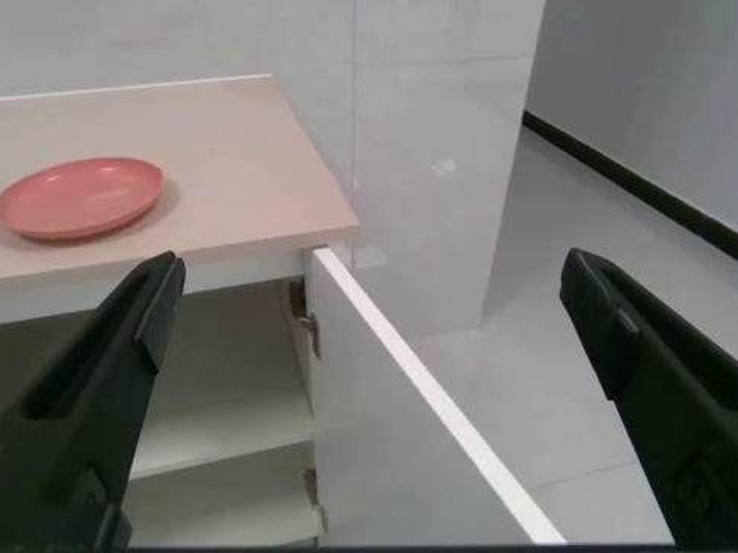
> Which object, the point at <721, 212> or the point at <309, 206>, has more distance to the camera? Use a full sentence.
As for the point at <721, 212> and the point at <309, 206>, the farther away is the point at <721, 212>.
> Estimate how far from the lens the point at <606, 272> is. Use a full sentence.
Seen from the camera, the point at <606, 272> lies at a depth of 0.110 m.
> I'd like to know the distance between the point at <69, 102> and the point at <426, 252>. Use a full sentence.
The point at <426, 252> lies at a distance from the point at <69, 102> of about 0.897 m.
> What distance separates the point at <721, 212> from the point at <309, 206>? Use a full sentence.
In the real scene, the point at <721, 212> and the point at <309, 206> are separated by 1.660 m, point to point.
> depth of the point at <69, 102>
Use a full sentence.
The point at <69, 102> is at a depth of 0.834 m.
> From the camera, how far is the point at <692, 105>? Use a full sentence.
The distance between the lens and the point at <692, 105> is 1.670 m.
